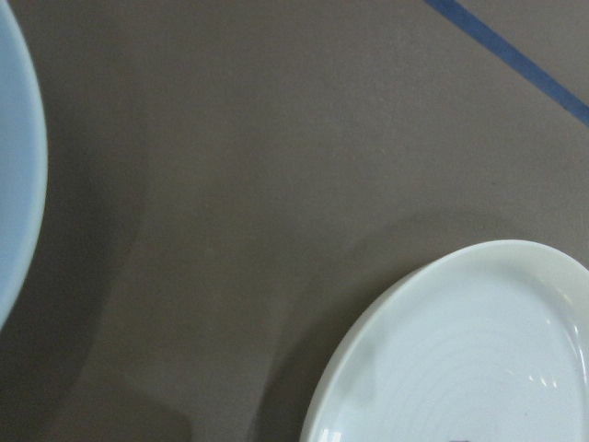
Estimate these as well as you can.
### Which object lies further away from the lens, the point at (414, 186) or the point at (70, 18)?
point at (414, 186)

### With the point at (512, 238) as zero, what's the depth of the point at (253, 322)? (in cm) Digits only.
-4.7

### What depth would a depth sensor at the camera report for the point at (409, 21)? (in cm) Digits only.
17.8

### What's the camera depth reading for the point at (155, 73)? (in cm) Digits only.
14.0

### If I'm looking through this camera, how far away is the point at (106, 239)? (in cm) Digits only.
13.3

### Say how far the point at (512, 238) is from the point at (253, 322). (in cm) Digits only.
12.7

